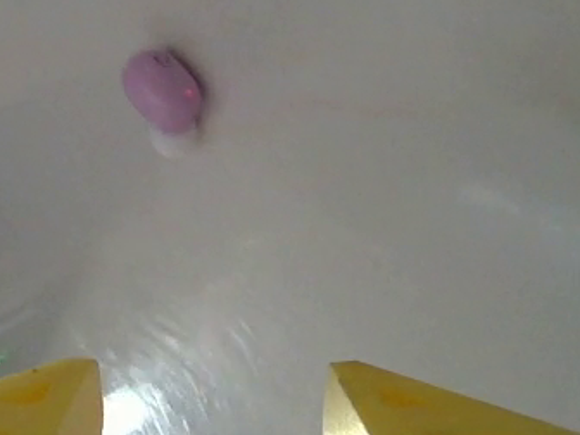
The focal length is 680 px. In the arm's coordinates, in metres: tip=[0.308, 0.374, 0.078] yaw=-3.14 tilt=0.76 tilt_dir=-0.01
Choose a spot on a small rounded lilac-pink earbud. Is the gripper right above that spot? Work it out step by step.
Small rounded lilac-pink earbud: pixel (163, 88)
Spot straight below the gripper: (429, 217)
Offset right in the image ≈ -0.067 m
Offset up in the image ≈ 0.012 m
Image right, in the arm's axes = (cos(yaw), sin(yaw)) = (cos(-3.14), sin(-3.14)) = (-1.000, -0.002)
Image up, in the arm's axes = (-sin(yaw), cos(yaw)) = (0.002, -1.000)
Move = offset right × image right + offset up × image up = -0.067 × (-1.000, -0.002) + 0.012 × (0.002, -1.000) = (0.067, -0.012) m
Goal = tip + move = (0.308, 0.374) + (0.067, -0.012) = (0.375, 0.362) m
Distance to move = √(0.067² + (-0.012)²) = 0.068 m
Lined up (within 0.02 m)? 0.068 ≥ 0.02, so no
